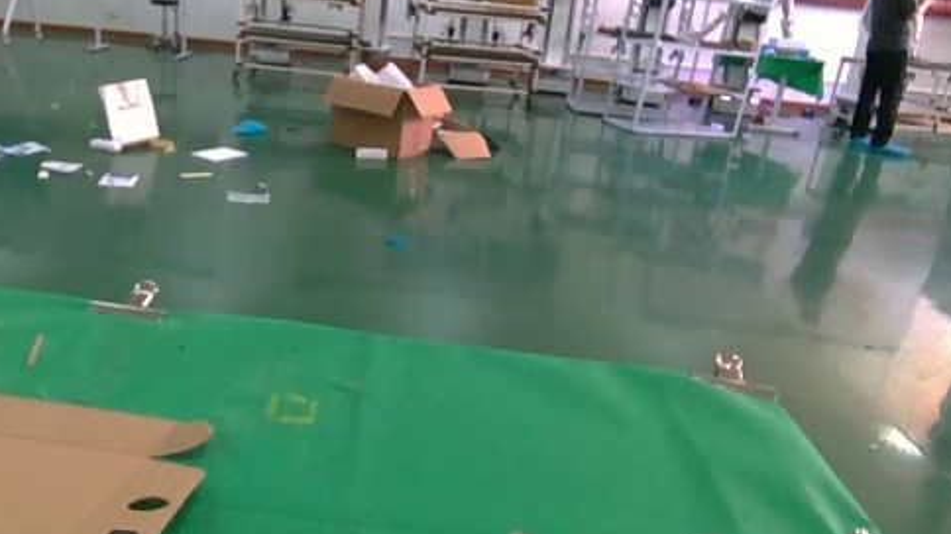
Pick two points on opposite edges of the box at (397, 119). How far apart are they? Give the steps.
Actual size ≈ 58.5 cm
Edge pixels: (330, 112), (434, 124)
Apparent size = √((434 - 330)² + (124 - 112)²) = 105 px
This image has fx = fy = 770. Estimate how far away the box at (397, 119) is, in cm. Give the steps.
Distance = focal length · actual size / apparent size = 770 · 58.5 / 105 = 429.0 cm
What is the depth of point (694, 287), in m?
3.033
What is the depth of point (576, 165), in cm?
458.0
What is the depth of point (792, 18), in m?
5.527
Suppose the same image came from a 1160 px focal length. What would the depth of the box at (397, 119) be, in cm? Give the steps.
Distance = focal length · actual size / apparent size = 1160 · 58.5 / 105 = 646.3 cm
